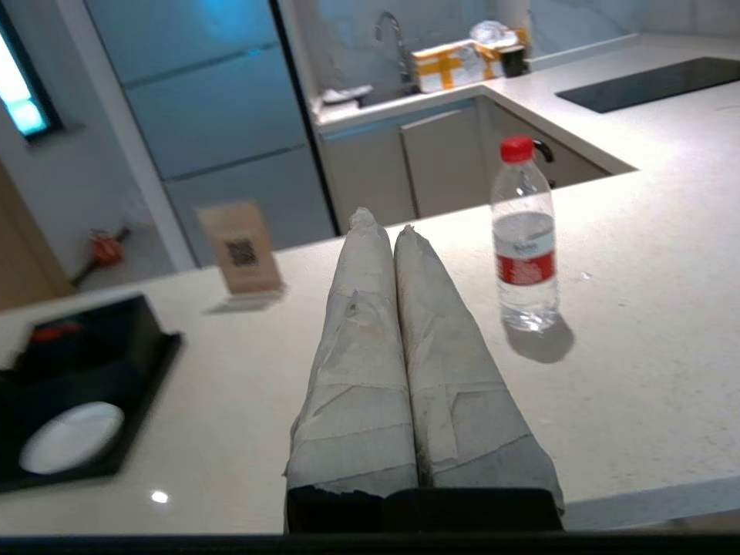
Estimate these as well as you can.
### Estimate the distance from the camera to the surface at 11,112. Measure in m.
3.07

### depth of the surface at 371,202
Measure in m.
2.12

### If you stretched a string from the surface at 287,292 straight to the bottle near 526,239, how long would it be in m?
0.40

